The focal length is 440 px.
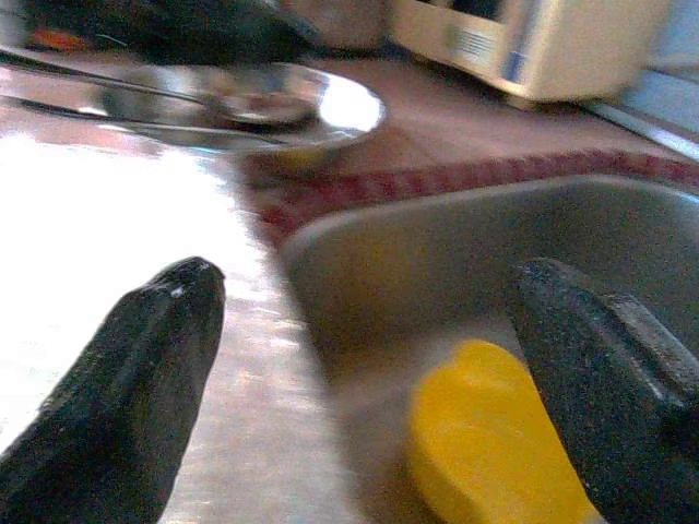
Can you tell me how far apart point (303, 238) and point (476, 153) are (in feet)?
0.47

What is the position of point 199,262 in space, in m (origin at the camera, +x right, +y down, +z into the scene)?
(-0.032, 0.001, 0.094)

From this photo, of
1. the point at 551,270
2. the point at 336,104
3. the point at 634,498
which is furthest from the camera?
the point at 336,104

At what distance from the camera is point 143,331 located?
6.7 cm

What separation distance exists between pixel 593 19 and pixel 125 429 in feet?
1.26

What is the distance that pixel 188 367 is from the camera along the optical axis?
0.08m

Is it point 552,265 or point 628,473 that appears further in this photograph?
point 552,265

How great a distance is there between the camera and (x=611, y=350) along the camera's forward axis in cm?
6.5

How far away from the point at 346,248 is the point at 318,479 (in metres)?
0.17

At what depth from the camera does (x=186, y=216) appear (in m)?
0.17

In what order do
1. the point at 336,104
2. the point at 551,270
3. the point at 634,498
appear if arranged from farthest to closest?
the point at 336,104 > the point at 551,270 > the point at 634,498

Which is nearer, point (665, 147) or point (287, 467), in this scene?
point (287, 467)

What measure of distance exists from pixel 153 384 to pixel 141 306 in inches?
0.59

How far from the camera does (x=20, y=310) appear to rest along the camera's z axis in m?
0.13

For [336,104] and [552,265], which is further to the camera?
[336,104]

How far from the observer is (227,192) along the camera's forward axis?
0.18 metres

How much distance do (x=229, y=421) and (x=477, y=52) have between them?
35.8 centimetres

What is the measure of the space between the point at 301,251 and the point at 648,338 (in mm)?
180

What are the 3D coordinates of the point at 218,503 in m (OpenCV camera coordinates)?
(-0.027, 0.052, 0.091)

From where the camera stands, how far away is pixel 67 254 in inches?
5.86

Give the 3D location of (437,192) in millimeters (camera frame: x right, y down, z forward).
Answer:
(55, -39, 269)

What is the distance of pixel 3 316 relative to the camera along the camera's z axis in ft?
0.41

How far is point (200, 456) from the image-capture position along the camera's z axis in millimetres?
98
